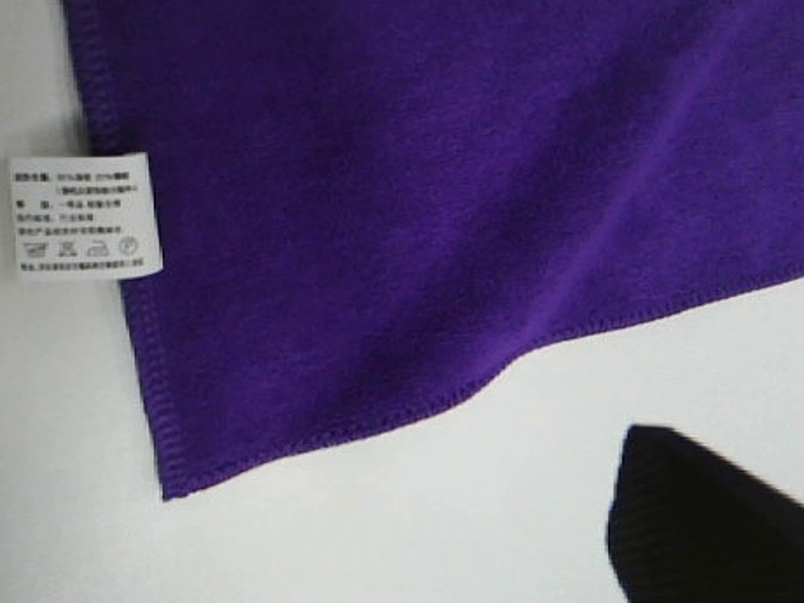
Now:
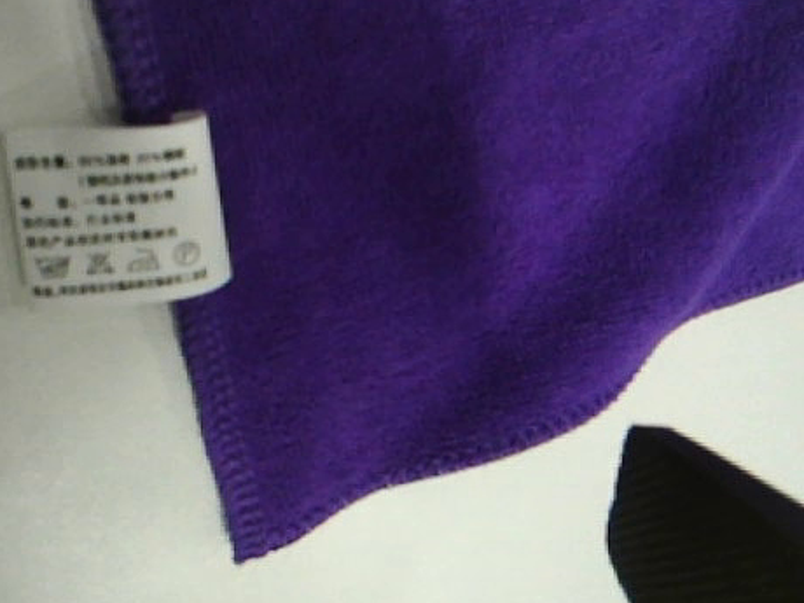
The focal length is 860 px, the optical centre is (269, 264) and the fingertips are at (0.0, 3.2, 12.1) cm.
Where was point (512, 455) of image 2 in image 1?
[385, 433]
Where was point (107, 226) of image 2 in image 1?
[73, 222]
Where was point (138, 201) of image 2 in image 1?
[96, 206]
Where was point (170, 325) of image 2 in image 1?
[119, 305]
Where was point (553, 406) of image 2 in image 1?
[415, 395]
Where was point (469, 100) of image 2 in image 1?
[343, 160]
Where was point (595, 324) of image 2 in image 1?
[447, 333]
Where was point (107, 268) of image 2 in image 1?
[72, 252]
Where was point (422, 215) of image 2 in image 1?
[310, 240]
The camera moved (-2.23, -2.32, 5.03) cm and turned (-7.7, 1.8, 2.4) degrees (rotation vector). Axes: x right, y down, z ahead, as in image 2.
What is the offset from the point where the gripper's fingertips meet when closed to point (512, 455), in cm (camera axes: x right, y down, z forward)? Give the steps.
Match in image 1: (385, 433)
Lens distortion: small
Without the rotation = (385, 433) rotated by (7.7, -1.8, -2.4) degrees = (360, 311)
Disparity in x = 360 − 512 = -152 px
Pixels from centre = 360 − 269 = 91 px
Depth = (focal length × move right − pixels from centre × move ahead) ÷ disparity = (860 × (-2.23) − 91 × 5.03) ÷ (-152) = (-1917.8 − 457.73) ÷ (-152) = -2375.53 ÷ (-152) = 15.6 cm
Right of the camera = (x − centre x) × depth ÷ focal length = (512 − 269) × 15.6 ÷ 860 = 4.4 cm
Down from the camera = (y − centre y) × depth ÷ focal length = (455 − 264) × 15.6 ÷ 860 = 3.5 cm
From the fingertips = (right, down, depth) − fingertips = (4.4, 3.5, 15.6) − (0.0, 3.2, 12.1) = (4.4, 0.3, 3.5) cm
Would the fingertips close on that exact spot? no
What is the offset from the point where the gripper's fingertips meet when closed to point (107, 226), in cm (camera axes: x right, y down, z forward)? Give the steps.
Match in image 1: (73, 222)
Lens distortion: small
Without the rotation = (73, 222) rotated by (7.7, -1.8, -2.4) degrees = (37, 113)
Disparity in y = 113 − 226 = -113 px
Pixels from centre = 113 − 264 = -151 px
Depth = (focal length × move down − pixels from centre × move ahead) ÷ disparity = (860 × (-2.32) − (-151) × 5.03) ÷ (-113) = (-1995.2 − (-759.53)) ÷ (-113) = -1235.67 ÷ (-113) = 10.9 cm
Right of the camera = (x − centre x) × depth ÷ focal length = (107 − 269) × 10.9 ÷ 860 = -2.1 cm
Down from the camera = (y − centre y) × depth ÷ focal length = (226 − 264) × 10.9 ÷ 860 = -0.5 cm
From the fingertips = (right, down, depth) − fingertips = (-2.1, -0.5, 10.9) − (0.0, 3.2, 12.1) = (-2.1, -3.7, -1.2) cm
Would the fingertips close on that exact spot? no
